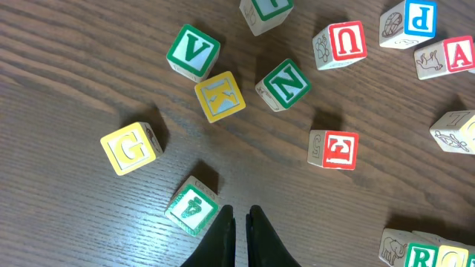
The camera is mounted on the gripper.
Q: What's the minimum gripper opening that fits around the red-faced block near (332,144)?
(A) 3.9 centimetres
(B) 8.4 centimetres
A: (A)
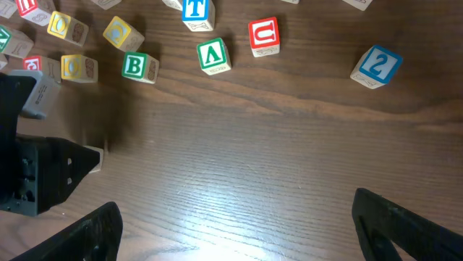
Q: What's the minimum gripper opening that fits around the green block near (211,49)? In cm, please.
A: 3.1 centimetres.
